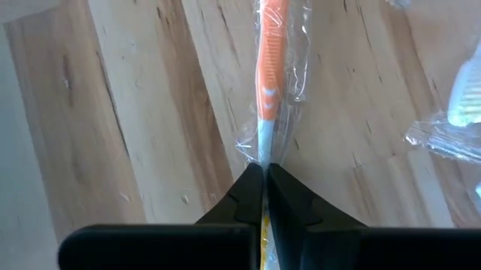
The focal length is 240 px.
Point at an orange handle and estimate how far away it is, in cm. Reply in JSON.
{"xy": [274, 25], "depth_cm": 10.1}
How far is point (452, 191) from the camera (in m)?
0.10
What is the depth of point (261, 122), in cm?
10.2
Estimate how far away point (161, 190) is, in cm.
10.3
